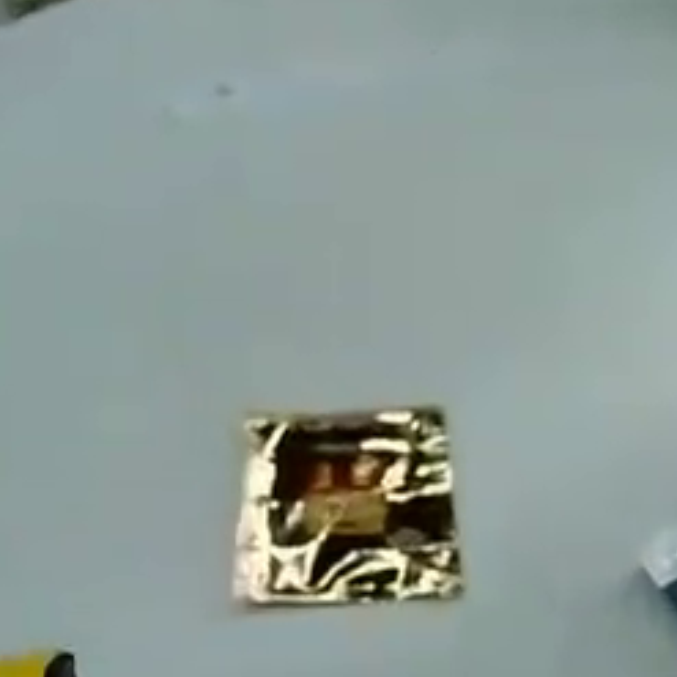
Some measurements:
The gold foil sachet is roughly 6.3 centimetres across.
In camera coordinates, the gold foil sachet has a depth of 16.7 centimetres.
